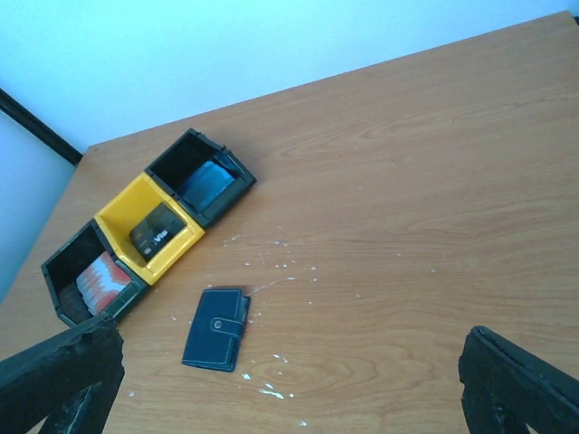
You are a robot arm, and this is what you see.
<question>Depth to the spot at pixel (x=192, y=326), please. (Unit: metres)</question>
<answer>0.494 m.</answer>
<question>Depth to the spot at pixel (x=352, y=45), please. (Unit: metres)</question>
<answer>0.672 m.</answer>
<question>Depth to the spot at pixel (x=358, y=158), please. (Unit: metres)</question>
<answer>0.580 m.</answer>
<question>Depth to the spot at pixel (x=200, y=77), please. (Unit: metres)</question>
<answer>0.761 m.</answer>
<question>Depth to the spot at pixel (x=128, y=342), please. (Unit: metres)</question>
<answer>0.546 m.</answer>
